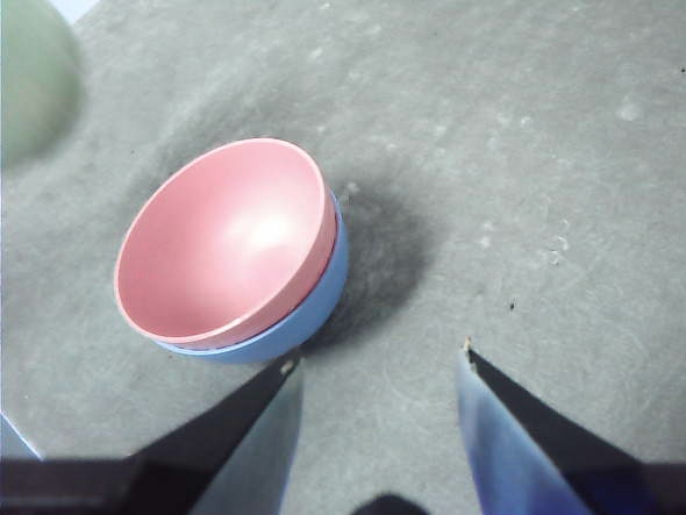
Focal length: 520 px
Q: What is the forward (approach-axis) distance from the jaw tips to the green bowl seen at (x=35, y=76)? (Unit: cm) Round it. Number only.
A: 25
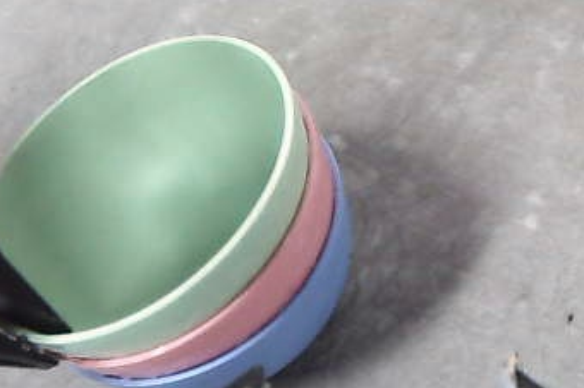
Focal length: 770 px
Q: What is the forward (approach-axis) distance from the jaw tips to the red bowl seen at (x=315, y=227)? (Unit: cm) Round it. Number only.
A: 17
